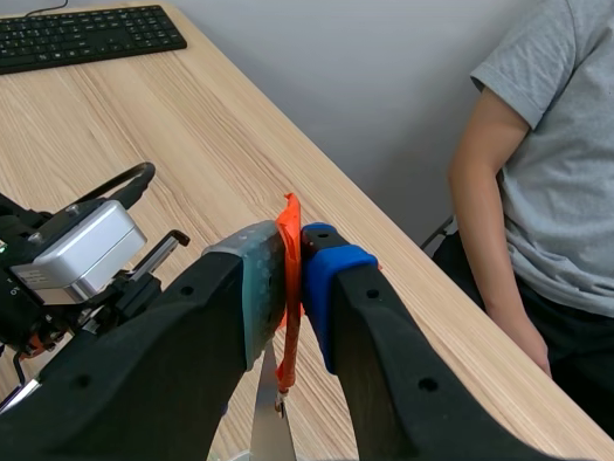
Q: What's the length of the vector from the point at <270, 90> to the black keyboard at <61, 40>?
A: Approx. 38.7 centimeters
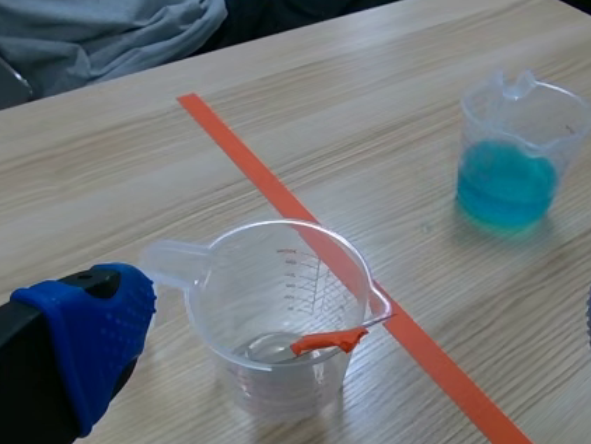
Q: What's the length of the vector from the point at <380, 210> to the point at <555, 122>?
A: Approx. 15.2 centimeters
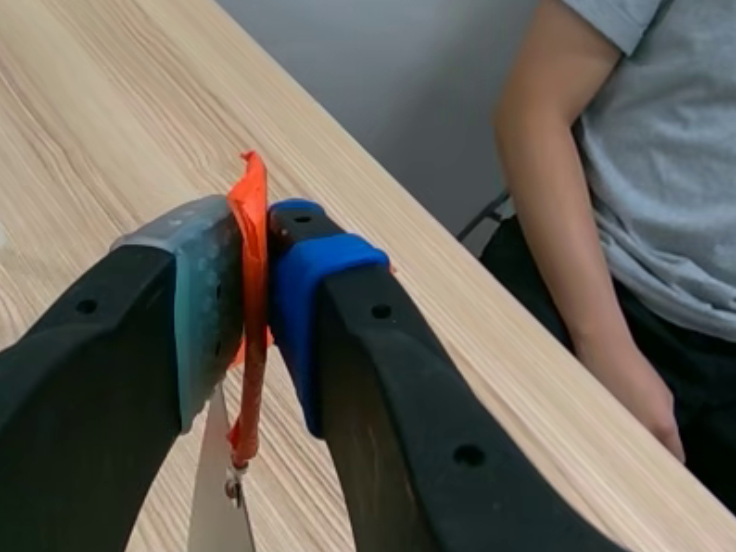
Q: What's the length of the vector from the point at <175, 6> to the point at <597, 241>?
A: Approx. 49.1 centimeters
